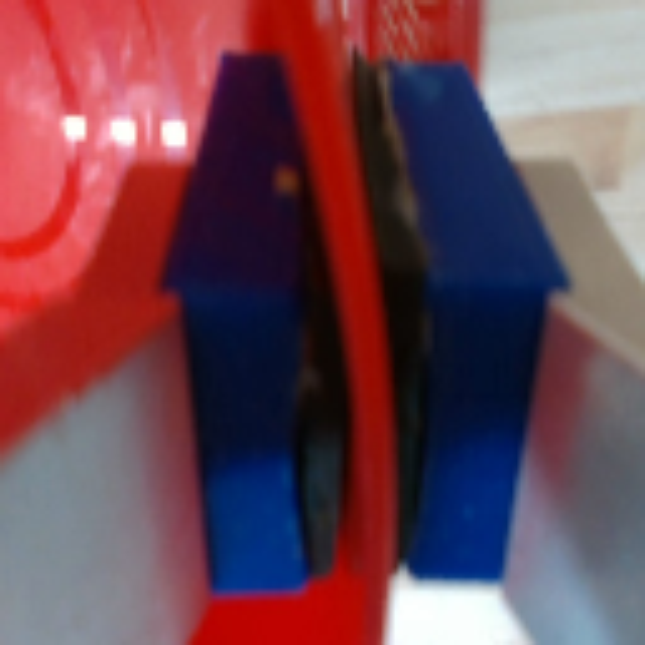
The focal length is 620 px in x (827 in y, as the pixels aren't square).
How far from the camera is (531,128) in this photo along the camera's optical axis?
28.1cm

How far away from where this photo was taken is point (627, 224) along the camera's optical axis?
29.7 centimetres

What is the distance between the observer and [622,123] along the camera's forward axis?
0.28 metres

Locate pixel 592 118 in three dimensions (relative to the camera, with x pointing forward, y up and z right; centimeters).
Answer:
(27.6, 6.7, 11.8)

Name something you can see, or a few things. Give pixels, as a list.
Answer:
- dish [350,304]

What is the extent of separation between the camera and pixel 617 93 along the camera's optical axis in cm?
27.1

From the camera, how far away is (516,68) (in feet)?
0.90

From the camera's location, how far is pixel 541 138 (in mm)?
282

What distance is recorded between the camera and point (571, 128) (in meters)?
0.28

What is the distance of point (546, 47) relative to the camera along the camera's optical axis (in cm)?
26.8

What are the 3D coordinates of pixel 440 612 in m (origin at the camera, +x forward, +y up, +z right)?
(0.366, -0.127, 0.069)
